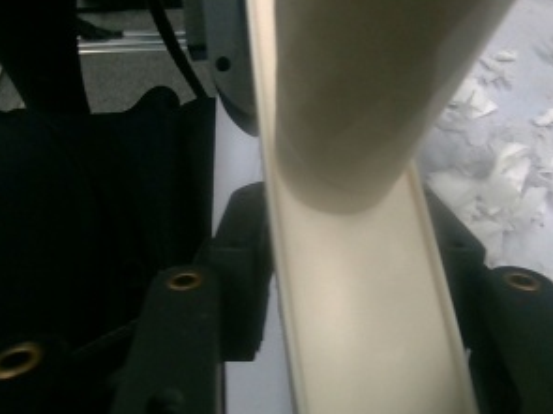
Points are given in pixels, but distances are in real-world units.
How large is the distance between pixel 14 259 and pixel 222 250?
0.179 meters

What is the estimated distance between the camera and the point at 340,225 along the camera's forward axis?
0.081m

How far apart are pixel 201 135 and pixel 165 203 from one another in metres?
0.060

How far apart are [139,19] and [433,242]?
1496 mm

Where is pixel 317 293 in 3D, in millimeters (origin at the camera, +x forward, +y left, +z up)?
(74, -8, -16)

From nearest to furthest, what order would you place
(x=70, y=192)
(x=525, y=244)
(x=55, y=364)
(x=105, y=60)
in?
1. (x=55, y=364)
2. (x=525, y=244)
3. (x=70, y=192)
4. (x=105, y=60)

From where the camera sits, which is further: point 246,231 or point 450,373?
point 246,231

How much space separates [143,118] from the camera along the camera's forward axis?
310mm

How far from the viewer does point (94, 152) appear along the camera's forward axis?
0.956 feet

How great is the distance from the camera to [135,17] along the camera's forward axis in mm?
1360

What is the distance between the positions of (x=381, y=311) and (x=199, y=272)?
33 mm

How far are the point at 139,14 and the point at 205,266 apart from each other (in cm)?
151.2

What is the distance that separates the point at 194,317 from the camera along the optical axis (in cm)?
6.3

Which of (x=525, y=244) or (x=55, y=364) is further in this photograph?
(x=525, y=244)

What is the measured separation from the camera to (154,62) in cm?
126.4

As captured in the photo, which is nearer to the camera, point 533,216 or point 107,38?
point 533,216

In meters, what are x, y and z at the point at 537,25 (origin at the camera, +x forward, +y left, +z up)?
(0.272, -0.181, 0.127)

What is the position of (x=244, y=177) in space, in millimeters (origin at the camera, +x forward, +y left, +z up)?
(217, 16, 16)

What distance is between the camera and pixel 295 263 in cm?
7.7

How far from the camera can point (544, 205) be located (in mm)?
194

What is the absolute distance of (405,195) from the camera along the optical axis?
83 millimetres

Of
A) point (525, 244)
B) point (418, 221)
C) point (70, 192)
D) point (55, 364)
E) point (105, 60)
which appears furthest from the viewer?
point (105, 60)

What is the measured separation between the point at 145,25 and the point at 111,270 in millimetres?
1295
